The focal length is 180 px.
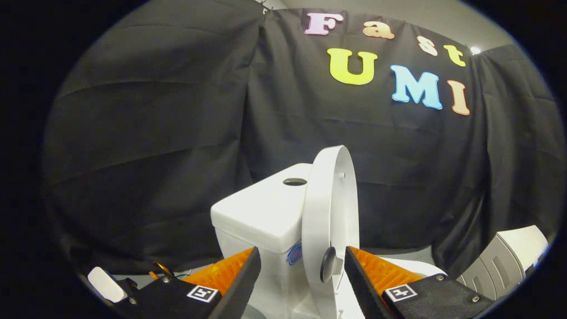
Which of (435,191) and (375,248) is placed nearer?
(435,191)

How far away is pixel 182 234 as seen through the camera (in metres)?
0.759

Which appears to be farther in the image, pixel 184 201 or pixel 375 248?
pixel 375 248

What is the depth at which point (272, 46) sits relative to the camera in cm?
101.8

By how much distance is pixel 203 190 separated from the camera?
2.817ft

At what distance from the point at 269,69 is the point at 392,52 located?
0.845m

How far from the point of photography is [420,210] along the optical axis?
0.849 m

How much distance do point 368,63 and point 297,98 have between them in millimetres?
541

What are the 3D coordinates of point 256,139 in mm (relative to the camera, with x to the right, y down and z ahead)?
(-164, -140, 1064)

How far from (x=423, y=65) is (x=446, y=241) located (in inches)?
55.53

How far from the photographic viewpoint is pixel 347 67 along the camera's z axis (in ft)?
3.140

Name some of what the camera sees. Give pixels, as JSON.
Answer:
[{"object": "tank", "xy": [262, 217]}, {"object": "small dark bumper", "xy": [328, 265]}, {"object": "toilet lid", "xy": [330, 229]}]

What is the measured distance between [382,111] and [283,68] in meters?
0.675

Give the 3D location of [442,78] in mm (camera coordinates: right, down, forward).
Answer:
(1043, -698, 746)

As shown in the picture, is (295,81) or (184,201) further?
(295,81)

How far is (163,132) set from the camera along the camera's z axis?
693mm

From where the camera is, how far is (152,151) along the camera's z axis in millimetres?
661

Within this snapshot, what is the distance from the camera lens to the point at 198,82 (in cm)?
79.0
